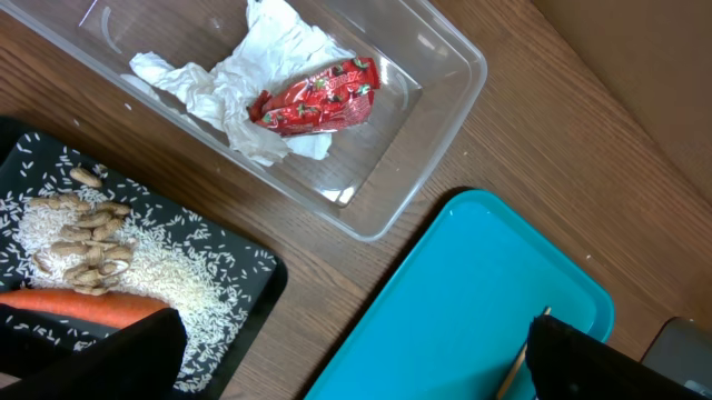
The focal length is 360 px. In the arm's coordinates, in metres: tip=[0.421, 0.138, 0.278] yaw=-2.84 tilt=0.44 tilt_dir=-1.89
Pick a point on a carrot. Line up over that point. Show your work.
Carrot: pixel (115, 310)
Going straight down, the gripper lands at: (283, 206)
Offset right in the picture ~ -0.150 m
Offset up in the picture ~ -0.089 m
Picture right, in the arm's axes = (cos(yaw), sin(yaw)) = (cos(-2.84), sin(-2.84)) = (-0.955, -0.297)
Picture up, in the arm's axes = (-sin(yaw), cos(yaw)) = (0.297, -0.955)
Move = offset right * picture right + offset up * picture up = -0.150 * (-0.955, -0.297) + (-0.089) * (0.297, -0.955) = (0.117, 0.130) m
Goal = tip + move = (0.421, 0.138) + (0.117, 0.130) = (0.538, 0.268) m
Length of the move = sqrt(0.117**2 + 0.130**2) = 0.175 m
Lined up to begin with (within 0.02 m)? 0.175 >= 0.02, so no
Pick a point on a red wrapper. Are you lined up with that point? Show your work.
Red wrapper: pixel (325, 103)
Going straight down, the gripper lands at: (283, 206)
Offset right in the picture ~ 0.032 m
Offset up in the picture ~ 0.095 m
Picture right, in the arm's axes = (cos(yaw), sin(yaw)) = (cos(-2.84), sin(-2.84)) = (-0.955, -0.297)
Picture up, in the arm's axes = (-sin(yaw), cos(yaw)) = (0.297, -0.955)
Move = offset right * picture right + offset up * picture up = 0.032 * (-0.955, -0.297) + 0.095 * (0.297, -0.955) = (-0.002, -0.100) m
Goal = tip + move = (0.421, 0.138) + (-0.002, -0.100) = (0.419, 0.038) m
Length of the move = sqrt((-0.002)**2 + (-0.100)**2) = 0.100 m
Lined up (within 0.02 m)? 0.100 >= 0.02, so no
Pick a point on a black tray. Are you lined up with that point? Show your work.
Black tray: pixel (263, 285)
Going straight down, the gripper lands at: (283, 206)
Offset right in the picture ~ -0.021 m
Offset up in the picture ~ -0.080 m
Picture right, in the arm's axes = (cos(yaw), sin(yaw)) = (cos(-2.84), sin(-2.84)) = (-0.955, -0.297)
Picture up, in the arm's axes = (-sin(yaw), cos(yaw)) = (0.297, -0.955)
Move = offset right * picture right + offset up * picture up = -0.021 * (-0.955, -0.297) + (-0.080) * (0.297, -0.955) = (-0.004, 0.083) m
Goal = tip + move = (0.421, 0.138) + (-0.004, 0.083) = (0.417, 0.221) m
Length of the move = sqrt((-0.004)**2 + 0.083**2) = 0.083 m
Lined up (within 0.02 m)? 0.083 >= 0.02, so no
